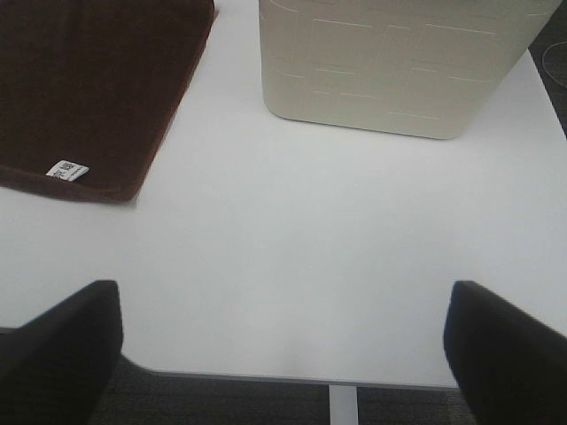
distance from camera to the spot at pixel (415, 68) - 38 centimetres.
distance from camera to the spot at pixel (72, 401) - 9 centimetres.
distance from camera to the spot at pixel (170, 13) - 55 centimetres.
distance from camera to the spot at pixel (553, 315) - 36 centimetres.
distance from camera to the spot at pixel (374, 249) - 39 centimetres.
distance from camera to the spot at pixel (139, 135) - 45 centimetres.
